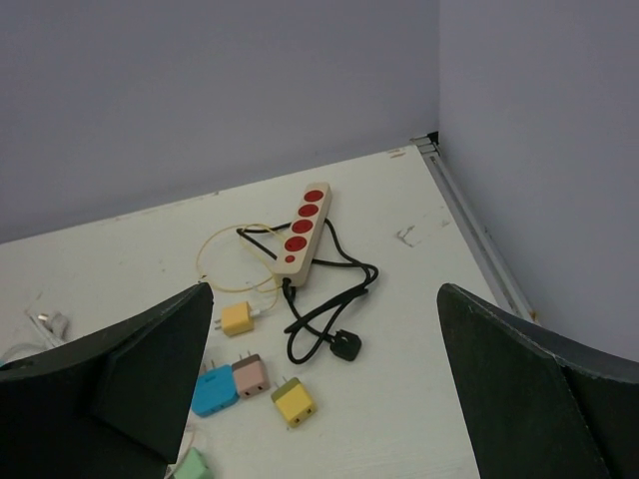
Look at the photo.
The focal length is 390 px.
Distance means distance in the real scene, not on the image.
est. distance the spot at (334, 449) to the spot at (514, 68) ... 51.1 cm
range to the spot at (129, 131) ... 78.1 cm
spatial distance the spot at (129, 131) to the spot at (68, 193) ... 22.8 cm
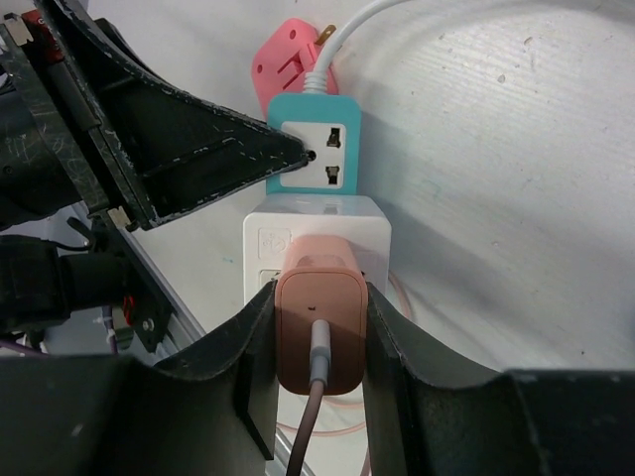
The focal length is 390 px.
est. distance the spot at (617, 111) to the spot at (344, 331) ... 14.7 cm
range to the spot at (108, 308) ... 49.6 cm
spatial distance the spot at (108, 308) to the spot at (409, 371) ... 52.2 cm
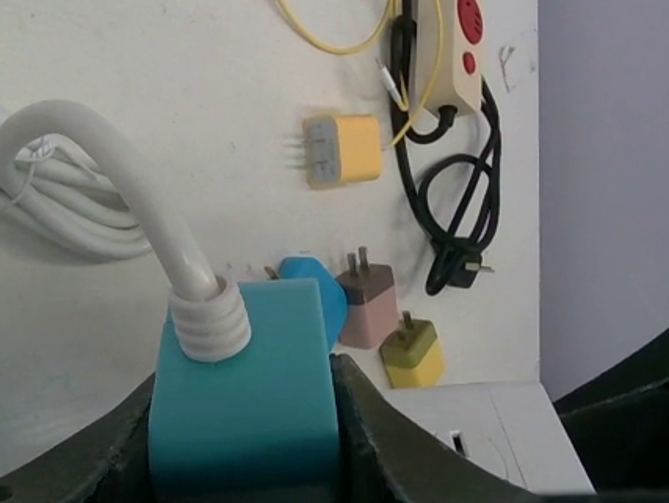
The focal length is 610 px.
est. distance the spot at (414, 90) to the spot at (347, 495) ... 37.9 cm
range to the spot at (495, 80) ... 59.4 cm
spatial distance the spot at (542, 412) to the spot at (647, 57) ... 62.5 cm
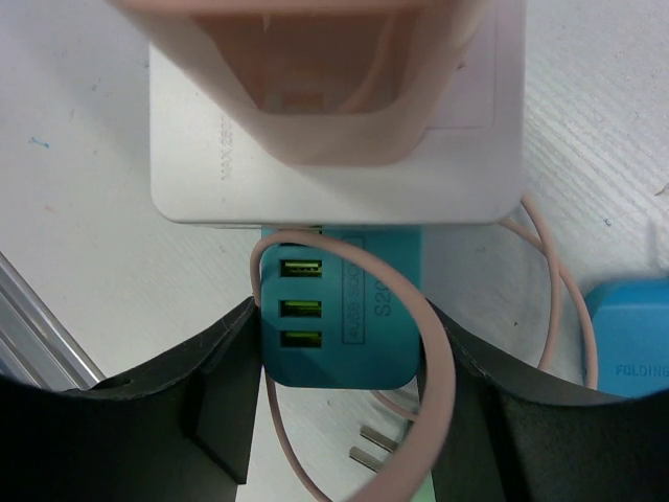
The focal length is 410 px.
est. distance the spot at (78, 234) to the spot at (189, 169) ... 18.1 cm
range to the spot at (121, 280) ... 22.7 cm
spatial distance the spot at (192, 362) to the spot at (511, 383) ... 6.3 cm
